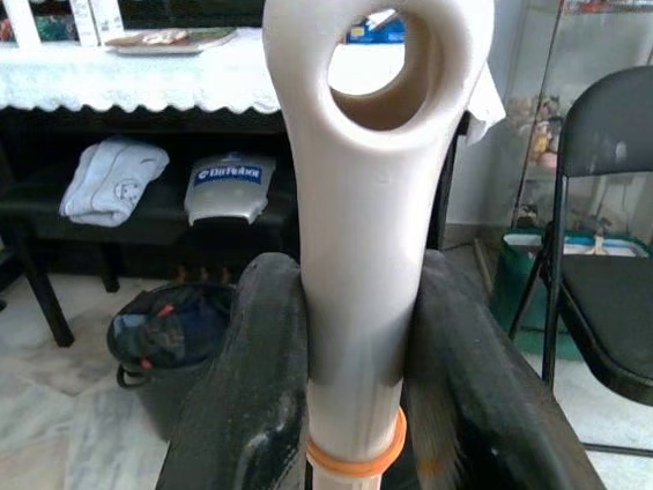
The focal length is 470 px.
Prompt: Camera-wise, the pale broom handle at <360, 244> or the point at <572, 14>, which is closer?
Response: The pale broom handle at <360, 244>

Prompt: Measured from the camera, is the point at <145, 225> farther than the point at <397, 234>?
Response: Yes

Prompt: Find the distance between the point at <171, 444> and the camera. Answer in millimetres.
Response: Around 60 mm

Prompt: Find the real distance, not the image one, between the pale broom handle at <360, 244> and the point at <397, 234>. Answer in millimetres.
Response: Around 6 mm

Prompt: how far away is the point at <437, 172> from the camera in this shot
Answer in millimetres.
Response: Around 68 mm

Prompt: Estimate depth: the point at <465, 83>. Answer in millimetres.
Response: Around 61 mm

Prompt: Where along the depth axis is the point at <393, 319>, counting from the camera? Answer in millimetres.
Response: Around 79 mm

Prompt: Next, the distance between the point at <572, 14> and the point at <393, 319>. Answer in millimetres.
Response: Around 1212 mm

